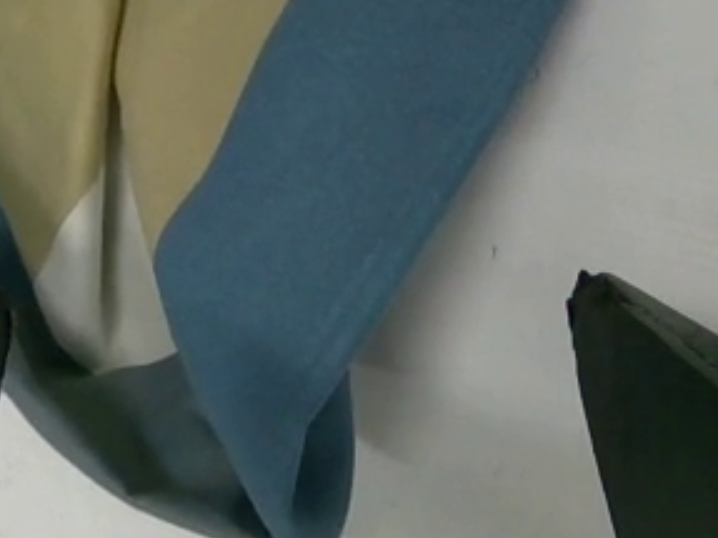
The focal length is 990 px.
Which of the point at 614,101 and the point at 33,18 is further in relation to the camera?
the point at 33,18

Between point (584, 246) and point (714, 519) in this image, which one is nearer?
point (714, 519)

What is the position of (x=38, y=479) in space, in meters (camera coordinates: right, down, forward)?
(-0.112, 0.073, 0.348)

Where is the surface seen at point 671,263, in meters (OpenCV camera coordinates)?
(0.068, -0.001, 0.219)

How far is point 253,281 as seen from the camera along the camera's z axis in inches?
8.92

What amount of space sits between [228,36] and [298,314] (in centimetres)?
8.0

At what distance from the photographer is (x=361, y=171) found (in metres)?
0.22

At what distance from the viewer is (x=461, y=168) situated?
0.21m

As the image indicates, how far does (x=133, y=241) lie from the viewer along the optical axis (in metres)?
0.31

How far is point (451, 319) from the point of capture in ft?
0.82

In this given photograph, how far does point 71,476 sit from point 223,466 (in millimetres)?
111

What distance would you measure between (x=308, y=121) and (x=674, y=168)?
0.08 m

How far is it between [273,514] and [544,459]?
6.7 centimetres

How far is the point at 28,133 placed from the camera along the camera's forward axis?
302 millimetres

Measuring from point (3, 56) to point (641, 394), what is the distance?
9.88 inches

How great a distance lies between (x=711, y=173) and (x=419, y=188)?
6.2cm

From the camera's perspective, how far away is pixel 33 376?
292mm

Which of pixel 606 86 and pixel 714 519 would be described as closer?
pixel 714 519

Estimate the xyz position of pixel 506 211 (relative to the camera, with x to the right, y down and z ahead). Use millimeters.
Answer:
(35, -14, 238)

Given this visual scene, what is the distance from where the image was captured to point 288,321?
21.9cm

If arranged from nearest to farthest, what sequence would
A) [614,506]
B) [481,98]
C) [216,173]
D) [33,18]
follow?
[614,506]
[481,98]
[216,173]
[33,18]

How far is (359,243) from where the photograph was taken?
21.5 centimetres

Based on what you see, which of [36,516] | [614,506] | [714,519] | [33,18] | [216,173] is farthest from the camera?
[36,516]
